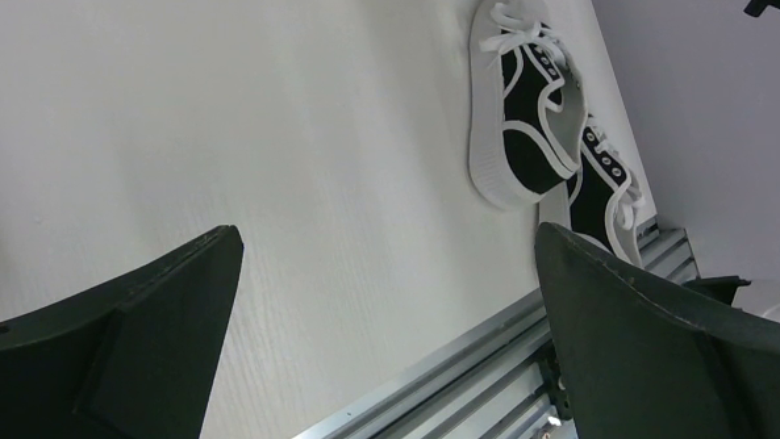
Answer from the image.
Is the shoe @ (529, 105) within 0.2 m of the gripper's fingertips by straight-line distance?
no
Image-space vertical direction needed to move the shoe @ (529, 105) onto the black sneaker @ (605, 196): up or down?
down
gripper needs to line up with the black sneaker @ (605, 196) — move left or right?
right
